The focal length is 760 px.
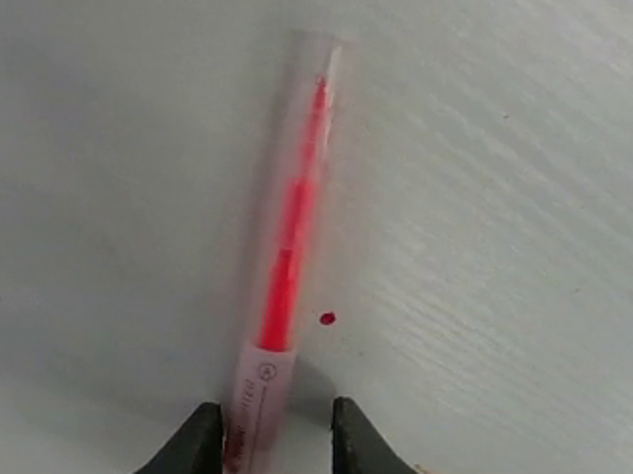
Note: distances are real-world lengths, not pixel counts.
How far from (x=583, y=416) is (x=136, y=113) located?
0.10 meters

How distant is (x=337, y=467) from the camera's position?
0.12m

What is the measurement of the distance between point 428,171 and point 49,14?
66 millimetres

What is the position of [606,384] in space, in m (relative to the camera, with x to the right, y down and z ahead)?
(0.058, 0.030, 0.152)

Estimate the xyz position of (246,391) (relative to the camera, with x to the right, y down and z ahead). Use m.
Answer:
(-0.014, 0.030, 0.146)

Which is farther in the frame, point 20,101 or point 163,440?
point 163,440

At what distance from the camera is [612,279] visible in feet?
0.47

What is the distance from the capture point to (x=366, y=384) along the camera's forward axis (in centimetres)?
14.8

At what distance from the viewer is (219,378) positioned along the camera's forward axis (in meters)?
0.14

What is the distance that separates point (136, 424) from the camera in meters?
0.15

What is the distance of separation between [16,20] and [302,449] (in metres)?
0.10

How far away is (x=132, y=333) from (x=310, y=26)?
2.49 inches

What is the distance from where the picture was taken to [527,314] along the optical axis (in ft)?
0.47

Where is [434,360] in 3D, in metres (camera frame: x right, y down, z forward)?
(0.023, 0.024, 0.147)

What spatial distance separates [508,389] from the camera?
0.15 meters

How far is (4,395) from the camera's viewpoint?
0.468 ft

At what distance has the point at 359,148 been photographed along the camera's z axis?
0.13 m

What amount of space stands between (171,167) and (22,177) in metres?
0.03

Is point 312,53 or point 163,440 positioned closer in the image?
point 312,53
